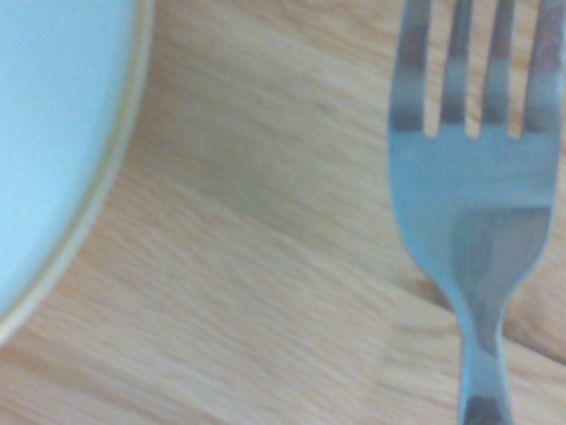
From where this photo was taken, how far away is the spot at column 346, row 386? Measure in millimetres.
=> 248 mm, roughly.
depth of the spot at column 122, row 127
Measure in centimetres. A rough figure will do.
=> Depth: 23 cm.
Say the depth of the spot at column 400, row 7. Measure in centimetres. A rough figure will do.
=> 26 cm or so.
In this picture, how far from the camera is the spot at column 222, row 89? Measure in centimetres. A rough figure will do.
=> Roughly 25 cm.
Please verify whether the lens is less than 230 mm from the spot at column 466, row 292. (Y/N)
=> Y.
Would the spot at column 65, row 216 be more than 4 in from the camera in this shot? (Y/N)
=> Y.
